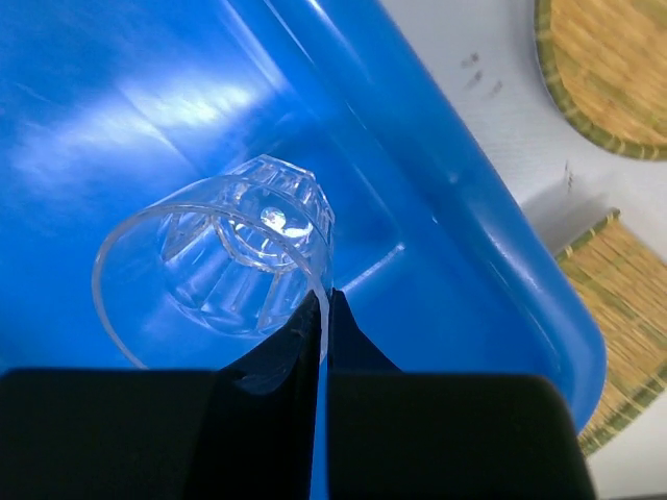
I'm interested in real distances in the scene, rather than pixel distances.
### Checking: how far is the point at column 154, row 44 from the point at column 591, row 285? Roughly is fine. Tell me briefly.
Just about 30 centimeters.

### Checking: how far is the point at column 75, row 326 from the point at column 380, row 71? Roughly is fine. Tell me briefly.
Just about 29 centimeters.

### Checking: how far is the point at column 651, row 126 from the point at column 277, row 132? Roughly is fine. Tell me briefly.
Just about 22 centimeters.

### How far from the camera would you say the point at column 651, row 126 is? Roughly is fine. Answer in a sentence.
The camera is 23 centimeters from the point at column 651, row 126.

